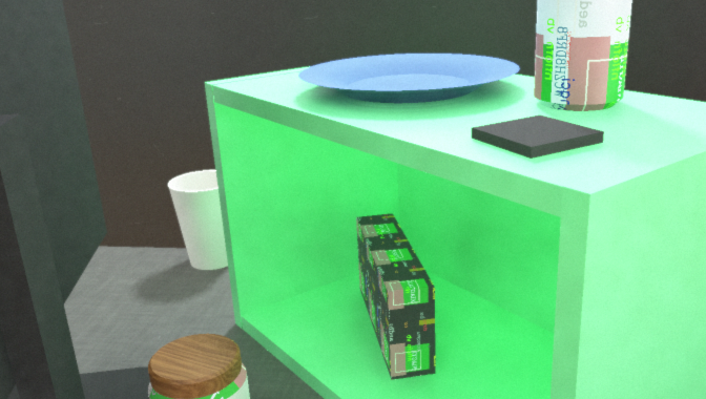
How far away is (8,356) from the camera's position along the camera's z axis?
0.51m

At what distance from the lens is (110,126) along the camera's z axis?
4.089ft

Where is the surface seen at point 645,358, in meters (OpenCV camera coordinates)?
(0.175, 0.095, 0.400)

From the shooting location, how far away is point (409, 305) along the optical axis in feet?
1.94

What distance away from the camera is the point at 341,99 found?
0.57 m

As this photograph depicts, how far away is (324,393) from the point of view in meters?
0.62

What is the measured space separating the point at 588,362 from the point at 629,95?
25.6 cm

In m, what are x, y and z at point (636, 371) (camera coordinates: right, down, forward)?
(0.168, 0.102, 0.397)

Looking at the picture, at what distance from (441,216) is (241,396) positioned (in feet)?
1.21

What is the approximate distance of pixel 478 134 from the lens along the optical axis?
0.42 meters

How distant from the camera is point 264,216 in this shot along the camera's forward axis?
2.390ft

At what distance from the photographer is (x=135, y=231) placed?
51.72 inches

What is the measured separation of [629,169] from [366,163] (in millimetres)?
455

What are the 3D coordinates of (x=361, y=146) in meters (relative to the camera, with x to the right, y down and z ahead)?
(0.006, -0.037, 0.475)

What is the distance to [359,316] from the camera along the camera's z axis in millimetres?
726

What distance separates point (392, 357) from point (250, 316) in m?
0.20
